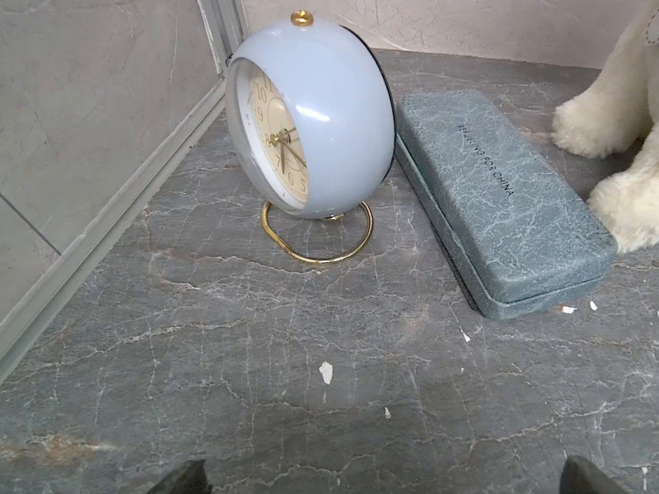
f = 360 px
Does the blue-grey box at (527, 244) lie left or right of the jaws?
right
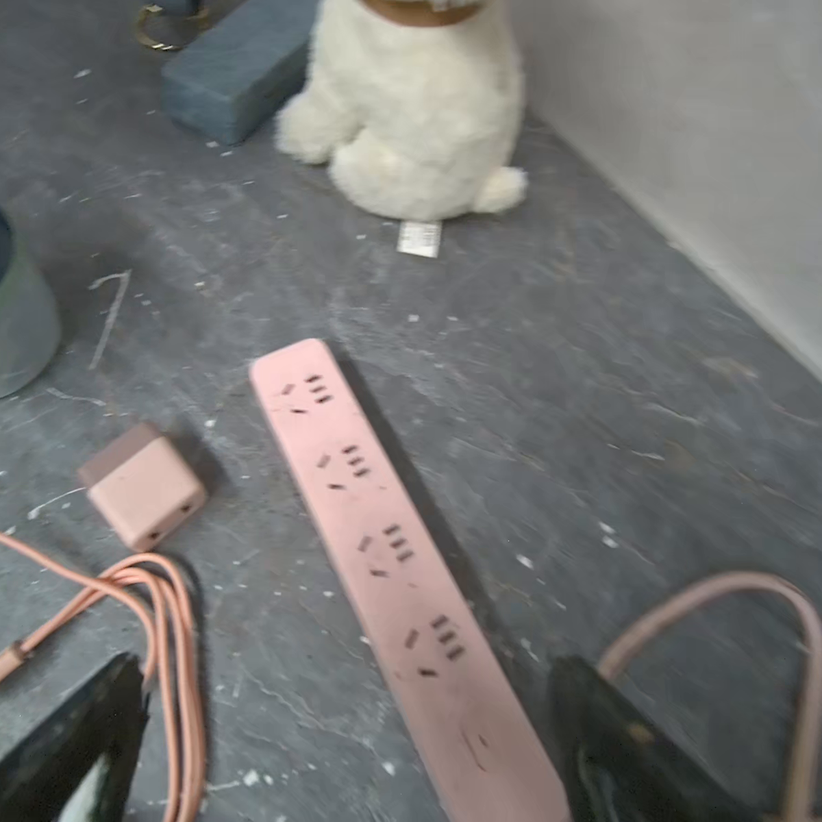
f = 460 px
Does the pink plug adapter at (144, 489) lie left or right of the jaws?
left
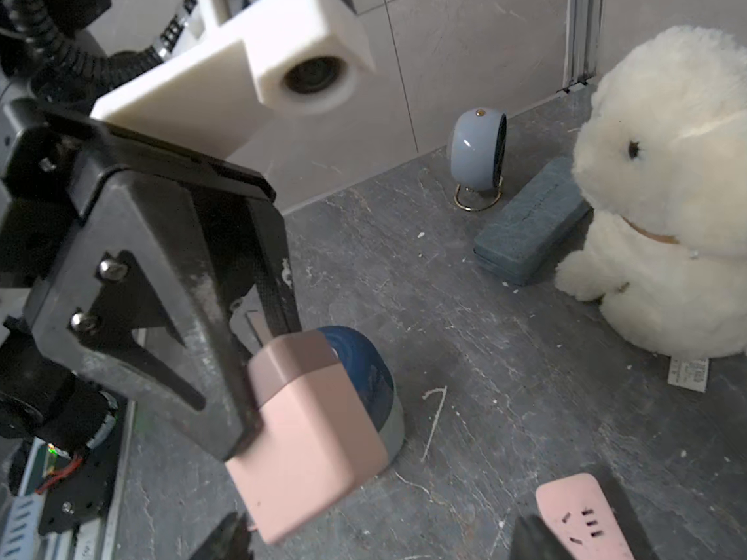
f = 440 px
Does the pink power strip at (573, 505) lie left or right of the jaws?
right
